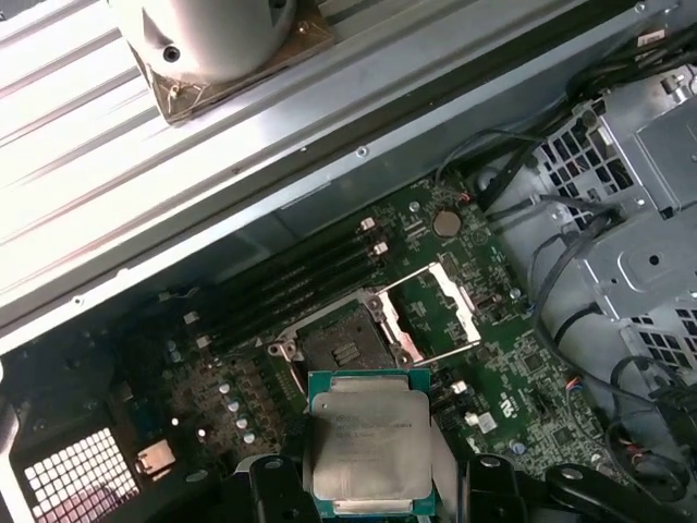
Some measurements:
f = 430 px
The socket at (x=332, y=349) is at a depth of 12.8 inches.
The distance from the socket at (x=332, y=349) to the point at (x=35, y=96) is 13.4 inches.
Going straight from the point at (x=170, y=104) to the point at (x=477, y=463) covers 14.1 inches.
Looking through the camera, the point at (x=402, y=88) is about 14.2 inches away.
Of the point at (x=35, y=96) and the point at (x=477, y=463), the one farther from the camera is the point at (x=35, y=96).
The depth at the point at (x=660, y=422) is 12.7 inches.
The distance from the camera to the point at (x=170, y=104) is 14.1 inches.
